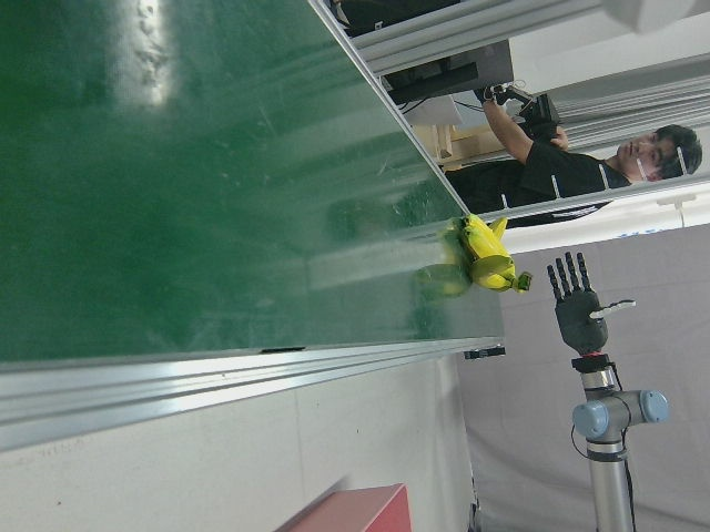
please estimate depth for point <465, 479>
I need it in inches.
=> 62.9 inches
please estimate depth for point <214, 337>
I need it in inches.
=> 7.9 inches
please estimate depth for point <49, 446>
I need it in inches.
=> 13.7 inches
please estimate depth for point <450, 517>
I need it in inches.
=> 52.7 inches
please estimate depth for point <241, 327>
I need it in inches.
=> 8.7 inches
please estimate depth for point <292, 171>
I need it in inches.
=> 11.6 inches
